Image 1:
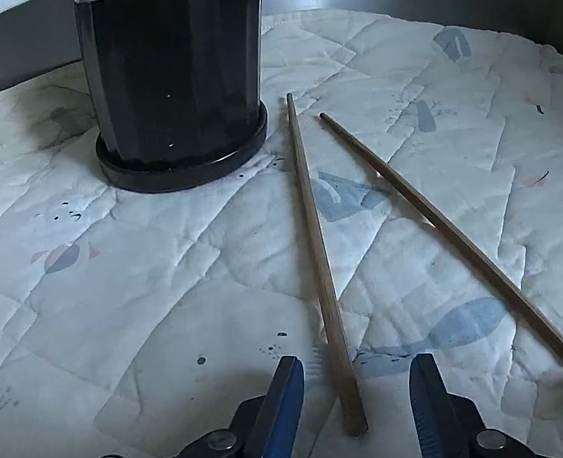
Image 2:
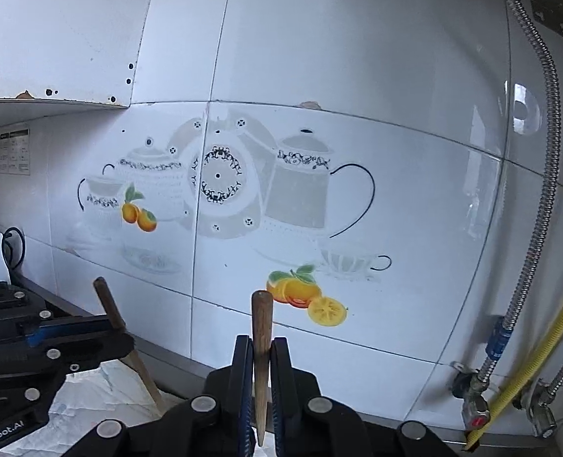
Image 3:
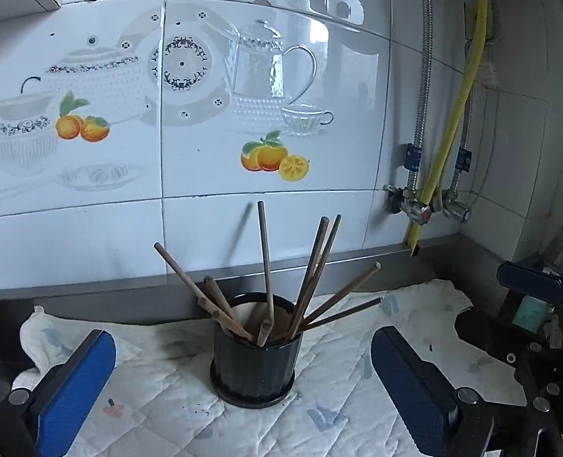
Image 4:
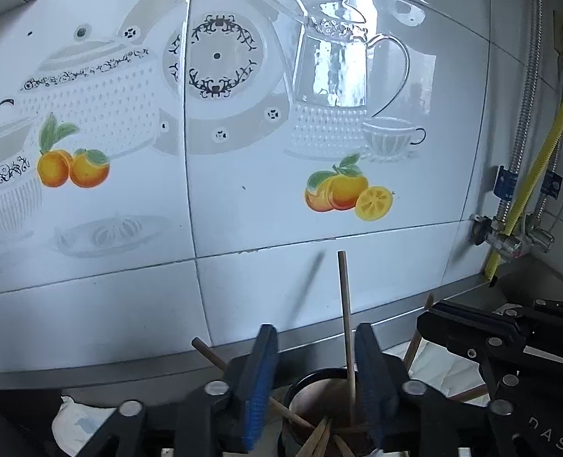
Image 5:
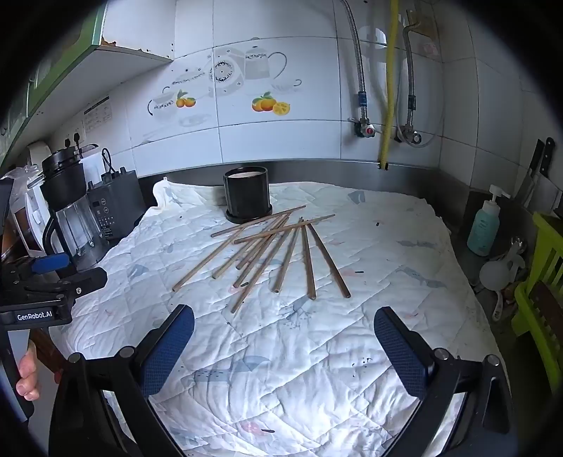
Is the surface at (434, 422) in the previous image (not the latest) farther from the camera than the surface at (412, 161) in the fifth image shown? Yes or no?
No
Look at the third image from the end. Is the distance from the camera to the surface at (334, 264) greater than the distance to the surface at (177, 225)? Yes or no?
Yes
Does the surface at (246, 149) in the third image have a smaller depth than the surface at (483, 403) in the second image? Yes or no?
No
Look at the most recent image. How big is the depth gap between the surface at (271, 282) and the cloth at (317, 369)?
Approximately 4.9 inches
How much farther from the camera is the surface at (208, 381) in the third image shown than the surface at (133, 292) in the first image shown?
8.0 inches
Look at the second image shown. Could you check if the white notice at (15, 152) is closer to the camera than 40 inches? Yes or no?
Yes
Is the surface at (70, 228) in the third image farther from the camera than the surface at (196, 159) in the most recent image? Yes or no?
No
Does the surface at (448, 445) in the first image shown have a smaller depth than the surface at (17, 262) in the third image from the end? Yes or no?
Yes
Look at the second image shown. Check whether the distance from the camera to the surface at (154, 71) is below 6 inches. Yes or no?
No
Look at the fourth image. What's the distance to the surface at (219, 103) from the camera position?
Approximately 8.0 inches
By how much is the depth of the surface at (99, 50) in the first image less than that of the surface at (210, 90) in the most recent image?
11.6 inches
